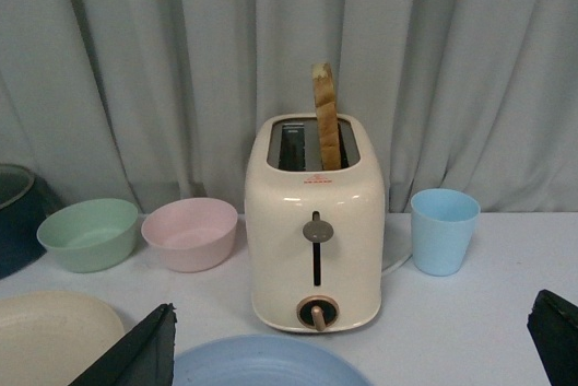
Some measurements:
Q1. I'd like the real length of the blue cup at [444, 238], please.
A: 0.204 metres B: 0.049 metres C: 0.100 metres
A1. C: 0.100 metres

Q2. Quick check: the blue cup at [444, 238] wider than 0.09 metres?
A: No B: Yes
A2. A: No

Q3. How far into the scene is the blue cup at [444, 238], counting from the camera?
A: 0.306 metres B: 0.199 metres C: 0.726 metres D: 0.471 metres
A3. D: 0.471 metres

